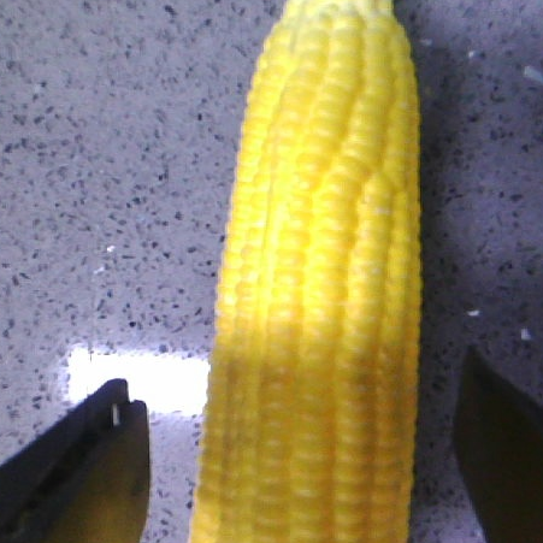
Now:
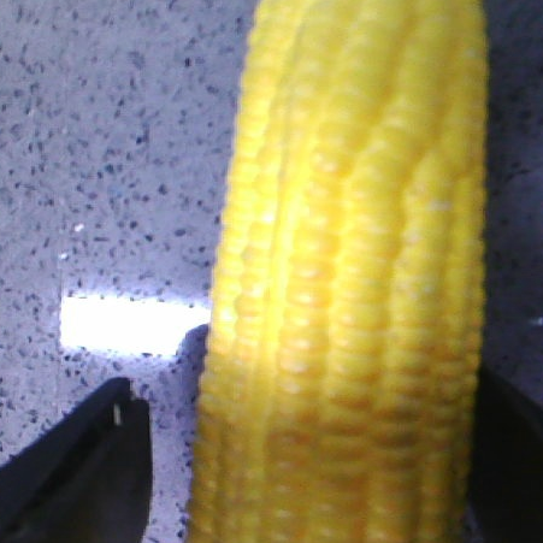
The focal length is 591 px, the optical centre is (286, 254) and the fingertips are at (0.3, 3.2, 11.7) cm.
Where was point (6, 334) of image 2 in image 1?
[47, 337]
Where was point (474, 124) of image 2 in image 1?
[409, 154]
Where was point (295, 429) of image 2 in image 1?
[280, 376]
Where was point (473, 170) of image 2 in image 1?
[409, 187]
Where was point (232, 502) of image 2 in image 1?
[235, 440]
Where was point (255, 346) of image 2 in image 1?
[251, 318]
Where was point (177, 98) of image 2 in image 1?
[191, 144]
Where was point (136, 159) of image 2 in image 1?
[158, 192]
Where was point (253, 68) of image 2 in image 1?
[250, 118]
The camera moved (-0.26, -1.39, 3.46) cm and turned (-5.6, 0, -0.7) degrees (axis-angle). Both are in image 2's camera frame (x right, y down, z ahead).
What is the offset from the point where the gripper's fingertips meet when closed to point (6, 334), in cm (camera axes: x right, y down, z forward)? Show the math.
Same point in image 1: (47, 337)
Lens distortion: small
Without the rotation = (47, 337) rotated by (5.6, 0, 0.7) degrees = (48, 276)
Parallax in y = 276 − 334 = -58 px
Pixels from centre = 276 − 254 = 22 px
Depth = (focal length × move down − pixels from centre × move ahead) / parallax = (591 × (-1.39) − 22 × 3.46) / (-58) = (-821.49 − 76.12) / (-58) = -897.61 / (-58) = 15.5 cm
Right of the camera = (x − centre x) × depth / focal length = (6 − 286) × 15.5 / 591 = -7.3 cm
Down from the camera = (y − centre y) × depth / focal length = (334 − 254) × 15.5 / 591 = 2.1 cm
From the fingertips = (right, down, depth) − fingertips = (-7.3, 2.1, 15.5) − (0.3, 3.2, 11.7) = (-7.6, -1.1, 3.8) cm
Between the fingers? no
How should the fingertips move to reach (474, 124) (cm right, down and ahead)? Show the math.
Same point in image 1: (409, 154)
Lens distortion: small
Without the rotation = (409, 154) rotated by (5.6, 0, 0.7) degrees = (413, 95)
Parallax in x = 413 − 474 = -61 px
Pixels from centre = 413 − 286 = 127 px
Depth = (focal length × move right − pixels from centre × move ahead) / parallax = (591 × (-0.26) − 127 × 3.46) / (-61) = (-153.66 − 439.42) / (-61) = -593.08 / (-61) = 9.7 cm
Right of the camera = (x − centre x) × depth / focal length = (474 − 286) × 9.7 / 591 = 3.1 cm
Down from the camera = (y − centre y) × depth / focal length = (124 − 254) × 9.7 / 591 = -2.1 cm
From the fingertips = (right, down, depth) − fingertips = (3.1, -2.1, 9.7) − (0.3, 3.2, 11.7) = (2.8, -5.3, -2.0) cm
Between the fingers? no
